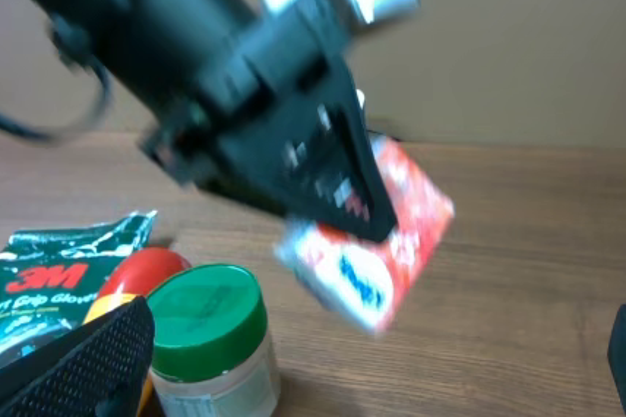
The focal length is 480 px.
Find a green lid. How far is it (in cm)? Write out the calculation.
Position in the image: (205, 305)
Edges: (204, 267), (212, 376)
Apparent size = √((212 − 204)² + (376 − 267)²) = 109 px
Actual size ≈ 5.7 cm
Distance = focal length × actual size ÷ apparent size = 480 × 5.7 ÷ 109 = 25.1 cm
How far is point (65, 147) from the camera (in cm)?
69.2
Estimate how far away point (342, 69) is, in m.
0.181
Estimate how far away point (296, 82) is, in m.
0.170
